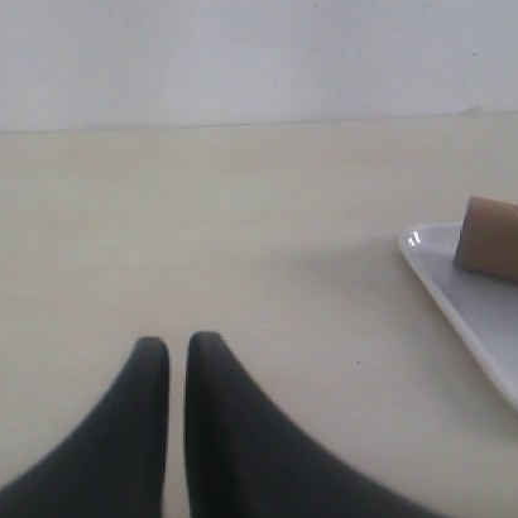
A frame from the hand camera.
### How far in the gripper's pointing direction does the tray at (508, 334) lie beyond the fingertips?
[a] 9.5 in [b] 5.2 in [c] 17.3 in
[a] 9.5 in

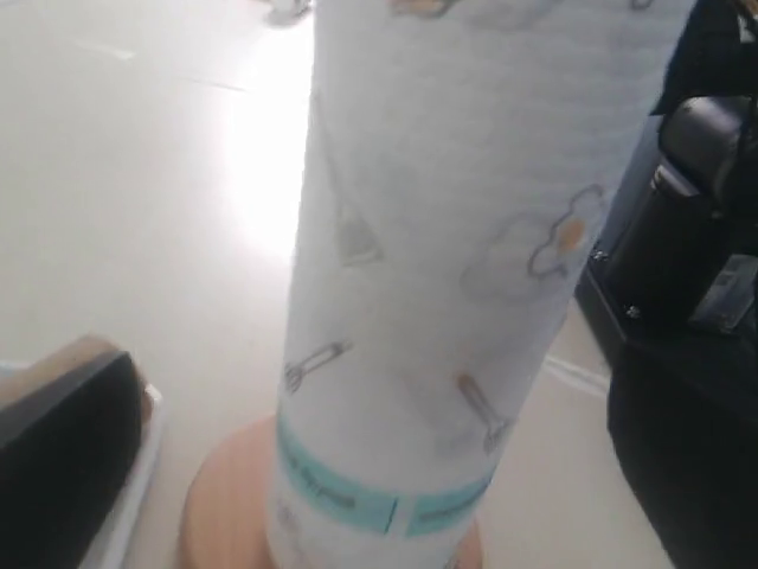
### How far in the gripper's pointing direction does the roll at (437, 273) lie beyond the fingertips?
0.7 in

